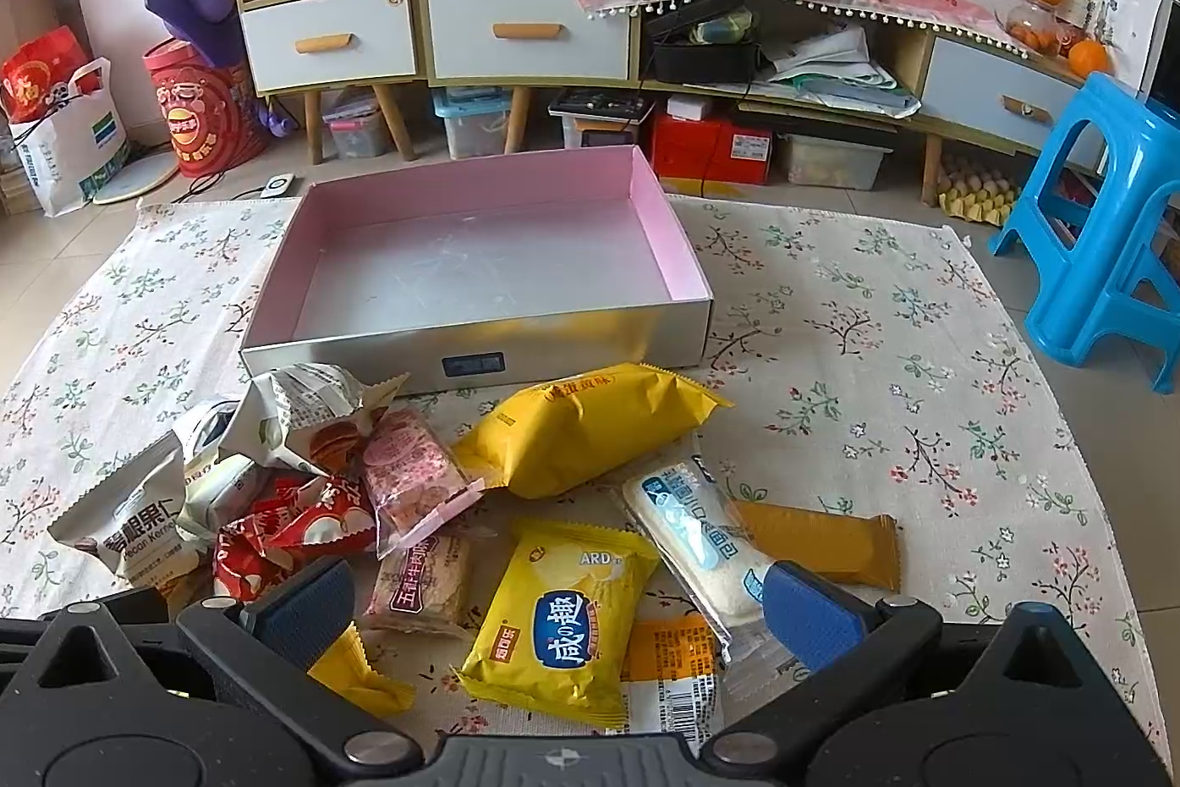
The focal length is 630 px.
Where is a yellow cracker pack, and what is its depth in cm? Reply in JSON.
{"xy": [562, 628], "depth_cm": 21.7}
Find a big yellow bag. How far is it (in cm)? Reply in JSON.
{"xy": [587, 426], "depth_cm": 26.4}
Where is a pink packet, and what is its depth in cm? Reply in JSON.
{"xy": [411, 476], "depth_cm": 24.4}
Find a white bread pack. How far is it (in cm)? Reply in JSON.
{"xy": [690, 536], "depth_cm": 24.2}
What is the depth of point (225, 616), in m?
0.083
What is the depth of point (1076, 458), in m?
0.293
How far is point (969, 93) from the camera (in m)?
0.876
